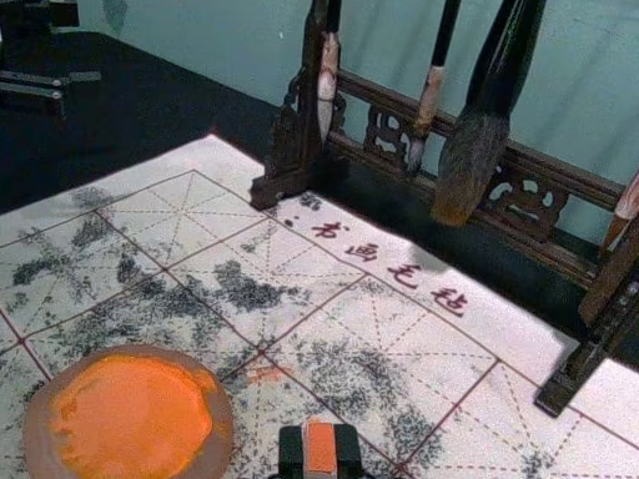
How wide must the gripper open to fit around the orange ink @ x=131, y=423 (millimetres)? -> I'd put it at 68 mm.
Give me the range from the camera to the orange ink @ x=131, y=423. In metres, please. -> That's 0.229 m.
